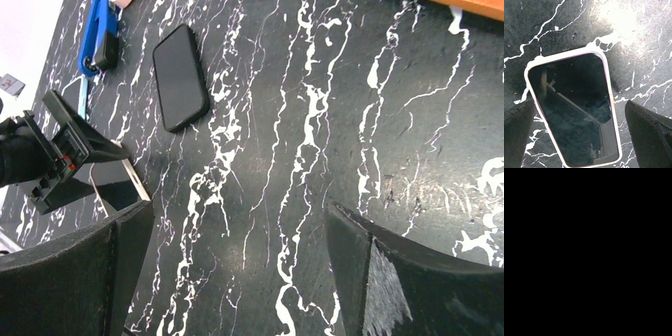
Q1. Would the tool's pointing direction hit within 0.03 meters of the pale pinkish-white phone case at 562,55? Reply YES or NO.
A1. NO

Q2. Distance from the jaw tips to the pale pinkish-white phone case at 562,55 along the approach axis? Measure in metres. Use a full sentence.
A2. Along the gripper's pointing direction, the pale pinkish-white phone case at 562,55 lies ahead of the fingertips by 0.025 meters.

